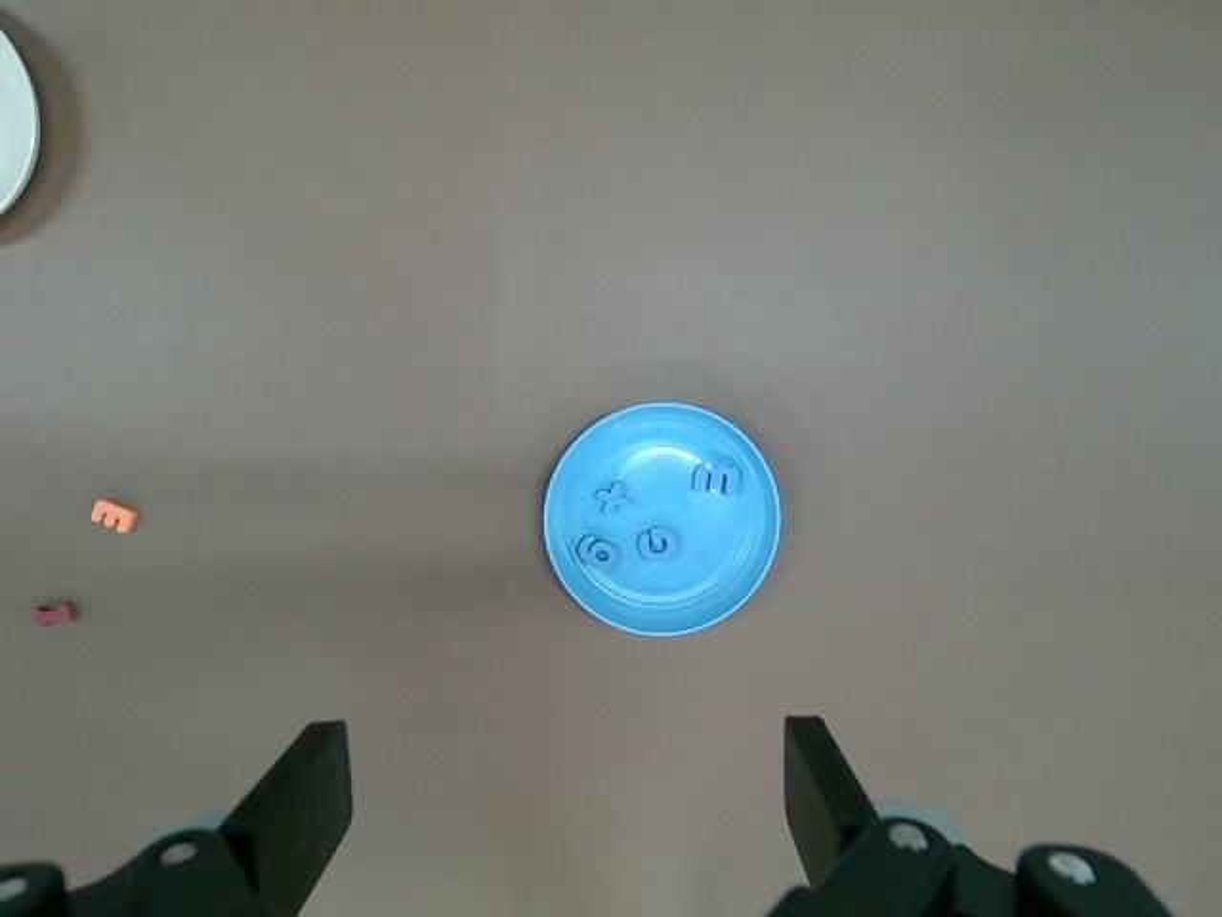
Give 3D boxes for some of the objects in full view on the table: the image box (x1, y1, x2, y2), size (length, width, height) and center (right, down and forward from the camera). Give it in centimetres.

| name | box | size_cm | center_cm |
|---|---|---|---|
| blue plate | [544, 403, 781, 636] | [19.3, 19.3, 1.8] | [4.3, 5.2, 63.1] |

